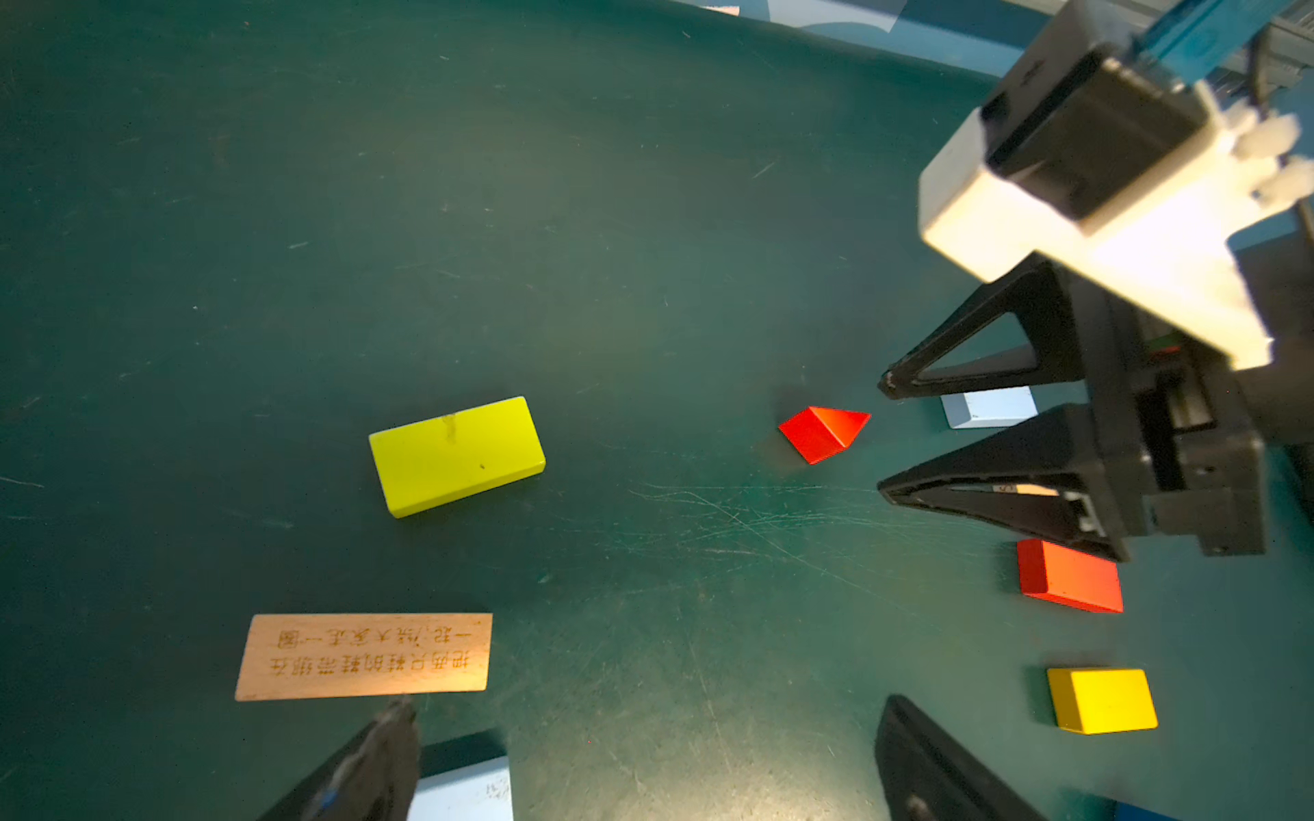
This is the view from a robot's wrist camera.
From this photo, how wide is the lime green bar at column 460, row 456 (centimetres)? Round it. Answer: roughly 3 centimetres
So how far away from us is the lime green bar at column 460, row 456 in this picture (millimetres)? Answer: 182 millimetres, roughly.
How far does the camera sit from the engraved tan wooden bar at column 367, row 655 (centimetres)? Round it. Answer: That's 16 centimetres.
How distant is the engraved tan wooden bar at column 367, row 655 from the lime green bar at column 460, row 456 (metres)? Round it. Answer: Roughly 0.07 metres.
